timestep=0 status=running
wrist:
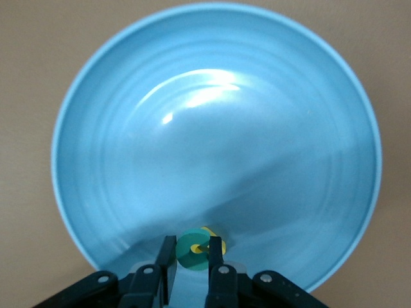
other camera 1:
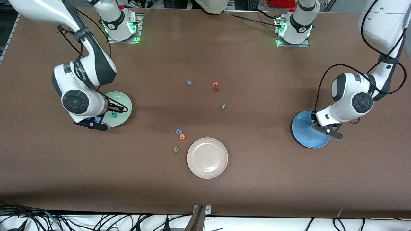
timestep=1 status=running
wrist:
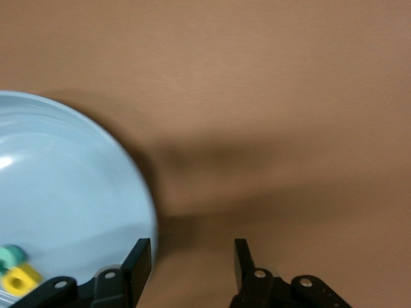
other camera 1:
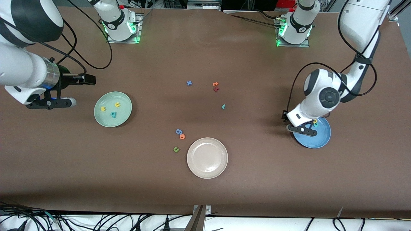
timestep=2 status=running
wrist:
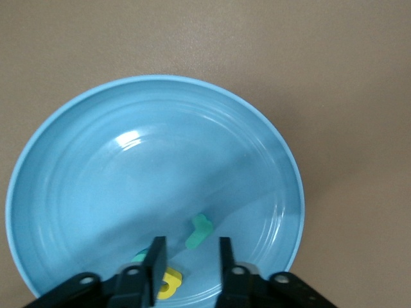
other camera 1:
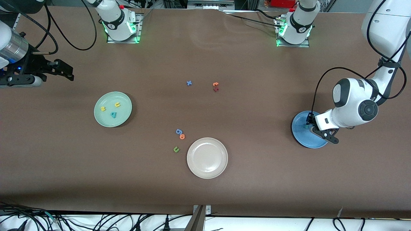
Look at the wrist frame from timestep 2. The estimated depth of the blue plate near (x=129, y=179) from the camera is 0.180 meters.
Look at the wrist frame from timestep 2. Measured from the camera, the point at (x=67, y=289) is 0.102 meters away.
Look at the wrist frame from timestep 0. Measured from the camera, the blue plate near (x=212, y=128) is 0.164 meters away.
